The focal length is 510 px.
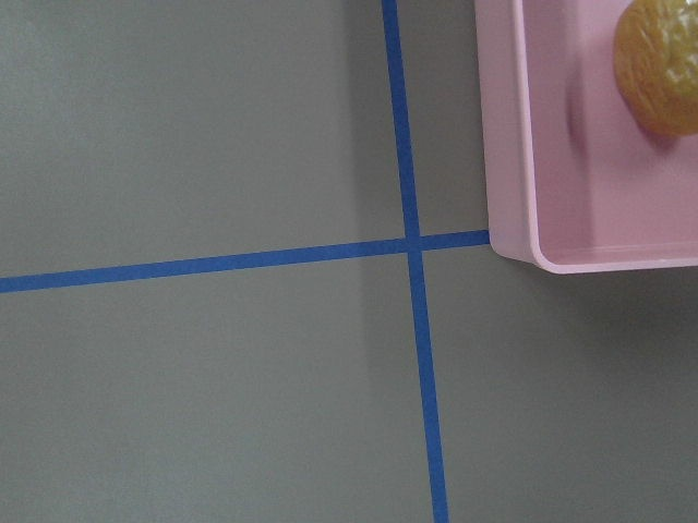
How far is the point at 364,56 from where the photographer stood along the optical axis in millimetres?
346

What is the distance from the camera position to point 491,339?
346 mm

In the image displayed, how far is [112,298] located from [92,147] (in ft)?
0.338

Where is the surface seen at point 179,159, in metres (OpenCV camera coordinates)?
(-0.115, -0.071, 0.344)

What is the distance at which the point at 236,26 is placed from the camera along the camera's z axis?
34.5 cm

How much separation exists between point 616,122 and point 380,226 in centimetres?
17.5

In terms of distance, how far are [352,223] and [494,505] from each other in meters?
0.215

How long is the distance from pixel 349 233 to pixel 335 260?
21mm

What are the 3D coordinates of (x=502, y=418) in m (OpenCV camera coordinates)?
(0.104, 0.105, 0.346)

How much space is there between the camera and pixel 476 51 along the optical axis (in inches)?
13.63

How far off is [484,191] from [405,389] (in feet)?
0.479

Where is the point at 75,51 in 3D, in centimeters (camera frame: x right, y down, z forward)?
(-18.6, -14.5, 34.4)

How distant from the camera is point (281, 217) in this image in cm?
34.5

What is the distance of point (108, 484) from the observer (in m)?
0.343

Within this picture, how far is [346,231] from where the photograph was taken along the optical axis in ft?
1.134

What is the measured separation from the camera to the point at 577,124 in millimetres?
344

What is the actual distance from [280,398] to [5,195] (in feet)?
0.762

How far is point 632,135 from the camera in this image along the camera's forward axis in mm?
344
